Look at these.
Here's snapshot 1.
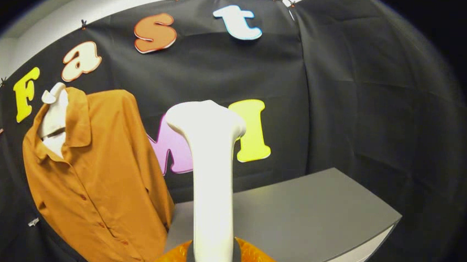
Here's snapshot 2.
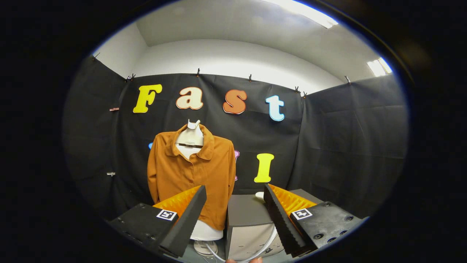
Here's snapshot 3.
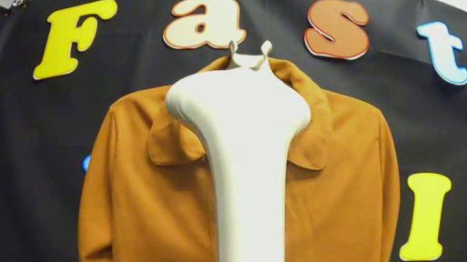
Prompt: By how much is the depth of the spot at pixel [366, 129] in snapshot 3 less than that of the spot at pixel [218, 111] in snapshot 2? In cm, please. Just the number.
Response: 59.8

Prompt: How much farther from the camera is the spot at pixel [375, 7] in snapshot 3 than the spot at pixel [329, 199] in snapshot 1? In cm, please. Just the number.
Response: 47.7

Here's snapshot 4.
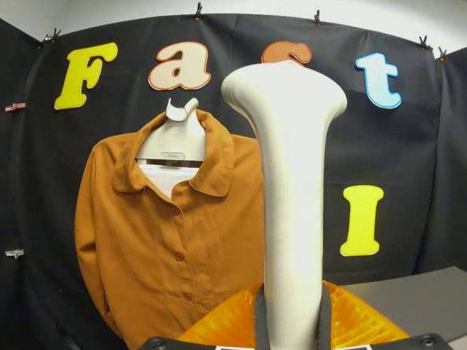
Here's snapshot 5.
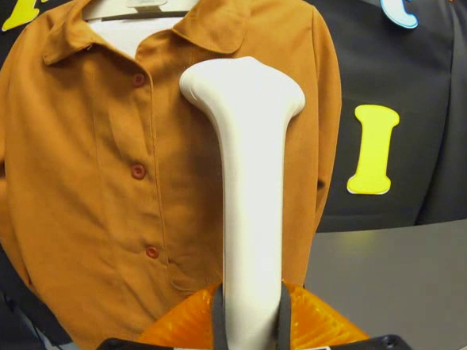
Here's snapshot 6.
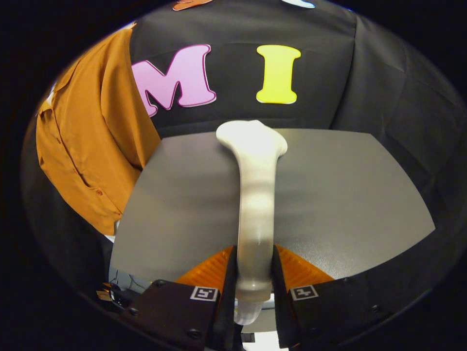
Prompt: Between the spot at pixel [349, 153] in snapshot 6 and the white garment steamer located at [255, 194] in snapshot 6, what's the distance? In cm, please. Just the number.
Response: 22.0

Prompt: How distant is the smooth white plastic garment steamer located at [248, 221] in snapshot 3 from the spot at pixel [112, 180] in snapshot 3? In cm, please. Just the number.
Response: 31.1

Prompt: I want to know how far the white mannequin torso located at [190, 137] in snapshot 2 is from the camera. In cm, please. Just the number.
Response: 53.7

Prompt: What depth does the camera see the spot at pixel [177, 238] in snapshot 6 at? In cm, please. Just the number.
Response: 16.8

